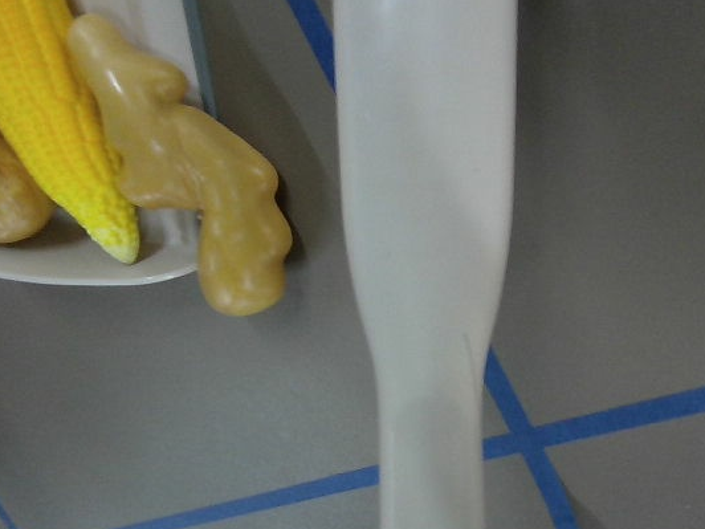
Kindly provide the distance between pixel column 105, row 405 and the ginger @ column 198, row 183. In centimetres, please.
18 cm
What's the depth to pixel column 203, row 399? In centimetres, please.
32 cm
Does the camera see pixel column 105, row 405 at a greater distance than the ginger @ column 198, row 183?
yes
